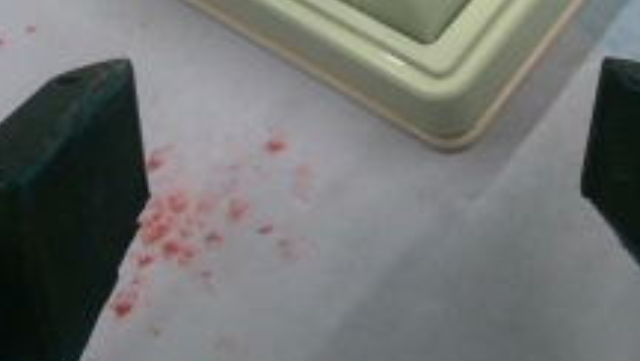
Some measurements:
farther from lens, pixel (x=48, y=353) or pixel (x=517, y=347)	pixel (x=517, y=347)
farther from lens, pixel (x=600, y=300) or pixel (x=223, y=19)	pixel (x=223, y=19)
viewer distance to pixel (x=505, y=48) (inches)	4.9
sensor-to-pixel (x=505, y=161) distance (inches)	5.2
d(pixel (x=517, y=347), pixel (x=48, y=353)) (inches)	3.1
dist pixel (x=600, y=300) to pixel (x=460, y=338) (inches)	1.0
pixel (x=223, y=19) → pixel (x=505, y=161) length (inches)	3.3
